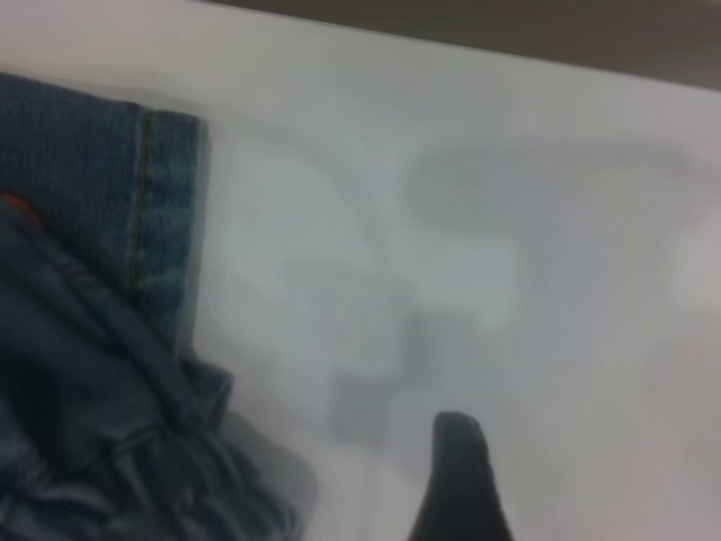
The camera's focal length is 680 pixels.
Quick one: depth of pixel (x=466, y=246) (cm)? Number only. 24.7
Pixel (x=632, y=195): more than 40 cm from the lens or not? No
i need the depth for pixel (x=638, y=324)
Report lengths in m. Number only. 0.246
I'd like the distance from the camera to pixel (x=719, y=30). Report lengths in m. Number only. 0.259
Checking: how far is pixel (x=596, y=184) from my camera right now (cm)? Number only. 24.9
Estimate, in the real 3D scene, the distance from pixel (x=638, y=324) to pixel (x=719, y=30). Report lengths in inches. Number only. 4.5
